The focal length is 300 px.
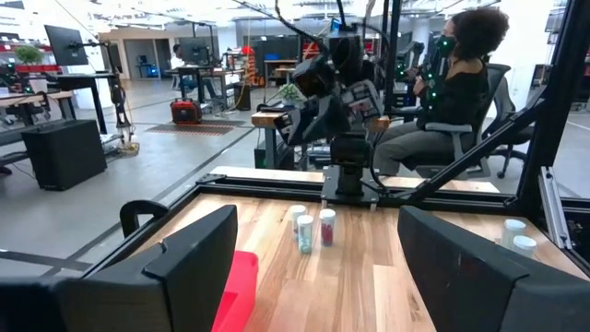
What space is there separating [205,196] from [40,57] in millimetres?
4010

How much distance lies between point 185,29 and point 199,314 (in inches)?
231.52

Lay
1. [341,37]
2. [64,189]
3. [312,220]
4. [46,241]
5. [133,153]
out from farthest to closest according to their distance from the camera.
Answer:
[133,153]
[64,189]
[46,241]
[312,220]
[341,37]

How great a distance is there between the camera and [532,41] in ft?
13.137

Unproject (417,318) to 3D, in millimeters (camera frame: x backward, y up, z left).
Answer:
(-390, -198, -158)

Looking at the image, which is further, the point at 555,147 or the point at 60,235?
the point at 60,235

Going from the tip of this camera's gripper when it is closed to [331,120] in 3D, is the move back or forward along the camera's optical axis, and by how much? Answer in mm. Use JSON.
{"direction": "forward", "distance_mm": 361}

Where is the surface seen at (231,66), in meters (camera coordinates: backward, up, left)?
(-5.002, 1.704, 1.094)

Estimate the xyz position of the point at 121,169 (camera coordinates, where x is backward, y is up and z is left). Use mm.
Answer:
(-3427, -10, 2032)

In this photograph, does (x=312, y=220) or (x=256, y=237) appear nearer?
(x=312, y=220)

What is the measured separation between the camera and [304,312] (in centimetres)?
40.6

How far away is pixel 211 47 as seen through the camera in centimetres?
488.2

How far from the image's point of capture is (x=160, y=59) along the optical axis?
211.18 inches

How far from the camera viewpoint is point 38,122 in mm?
3494

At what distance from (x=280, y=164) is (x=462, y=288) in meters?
2.051

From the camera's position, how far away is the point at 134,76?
542.6 centimetres

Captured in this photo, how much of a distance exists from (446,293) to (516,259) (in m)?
0.020

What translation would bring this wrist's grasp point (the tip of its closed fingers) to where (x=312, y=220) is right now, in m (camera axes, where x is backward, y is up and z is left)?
(-0.407, -0.072, -0.016)

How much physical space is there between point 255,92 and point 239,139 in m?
1.391

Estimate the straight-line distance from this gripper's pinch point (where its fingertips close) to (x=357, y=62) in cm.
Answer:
37.8

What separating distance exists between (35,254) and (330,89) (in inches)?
95.69

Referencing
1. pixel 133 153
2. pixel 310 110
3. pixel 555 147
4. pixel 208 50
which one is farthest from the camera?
pixel 208 50

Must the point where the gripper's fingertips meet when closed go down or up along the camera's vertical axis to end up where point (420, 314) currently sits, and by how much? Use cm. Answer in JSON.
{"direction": "down", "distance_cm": 17.7}

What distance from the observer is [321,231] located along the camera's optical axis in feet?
1.808

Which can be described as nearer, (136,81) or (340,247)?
(340,247)

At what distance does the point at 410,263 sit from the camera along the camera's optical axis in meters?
0.097

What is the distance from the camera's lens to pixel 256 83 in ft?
17.355
